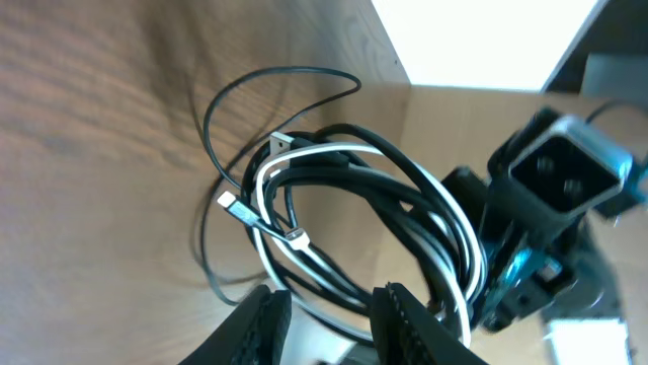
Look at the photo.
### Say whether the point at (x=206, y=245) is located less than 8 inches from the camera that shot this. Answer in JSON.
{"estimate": false}

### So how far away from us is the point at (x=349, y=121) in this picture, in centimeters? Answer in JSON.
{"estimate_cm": 63.3}

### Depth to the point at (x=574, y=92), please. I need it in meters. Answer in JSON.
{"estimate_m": 0.882}

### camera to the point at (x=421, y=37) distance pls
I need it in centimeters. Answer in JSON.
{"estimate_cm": 75.6}

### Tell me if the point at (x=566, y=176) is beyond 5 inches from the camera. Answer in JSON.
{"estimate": true}

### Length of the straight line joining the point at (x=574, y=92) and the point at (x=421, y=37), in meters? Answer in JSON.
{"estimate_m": 0.479}

